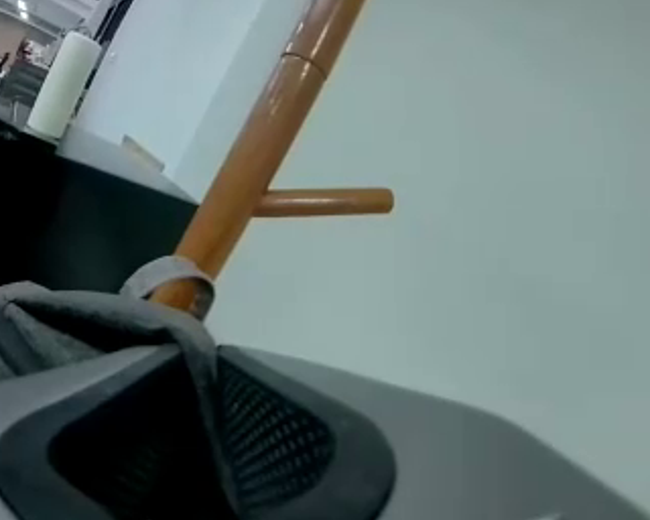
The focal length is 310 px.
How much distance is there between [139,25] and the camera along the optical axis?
5.609 feet

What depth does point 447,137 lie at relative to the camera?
32.87 inches

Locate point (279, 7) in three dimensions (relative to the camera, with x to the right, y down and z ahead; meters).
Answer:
(-0.106, -1.015, 1.002)

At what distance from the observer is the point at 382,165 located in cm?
91.2

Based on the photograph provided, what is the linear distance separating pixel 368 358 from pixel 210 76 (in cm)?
116.4

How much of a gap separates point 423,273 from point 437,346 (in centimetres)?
17.9

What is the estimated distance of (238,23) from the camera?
1.010m

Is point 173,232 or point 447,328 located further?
point 447,328

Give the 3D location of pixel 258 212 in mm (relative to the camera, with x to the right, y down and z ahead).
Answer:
(-40, -30, 191)

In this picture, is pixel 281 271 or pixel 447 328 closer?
pixel 447 328

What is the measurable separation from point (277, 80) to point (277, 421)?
0.174 m

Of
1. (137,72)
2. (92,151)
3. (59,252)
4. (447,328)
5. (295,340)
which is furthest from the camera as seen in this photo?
(137,72)

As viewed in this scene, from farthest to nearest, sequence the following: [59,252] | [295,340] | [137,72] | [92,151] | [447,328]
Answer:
[137,72]
[295,340]
[447,328]
[92,151]
[59,252]

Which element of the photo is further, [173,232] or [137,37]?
[137,37]

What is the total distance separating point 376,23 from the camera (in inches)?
37.91

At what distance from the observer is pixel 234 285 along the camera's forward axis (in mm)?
1093

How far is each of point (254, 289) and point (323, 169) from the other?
18.25 inches

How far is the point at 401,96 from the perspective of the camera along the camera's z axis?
2.959 ft

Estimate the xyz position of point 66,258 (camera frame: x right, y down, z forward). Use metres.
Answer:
(-0.364, 0.015, 0.339)

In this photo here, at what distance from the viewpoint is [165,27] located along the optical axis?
4.579ft

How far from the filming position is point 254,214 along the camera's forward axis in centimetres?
19.1

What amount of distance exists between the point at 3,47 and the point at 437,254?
7037 millimetres

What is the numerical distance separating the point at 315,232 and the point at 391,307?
31.4 centimetres
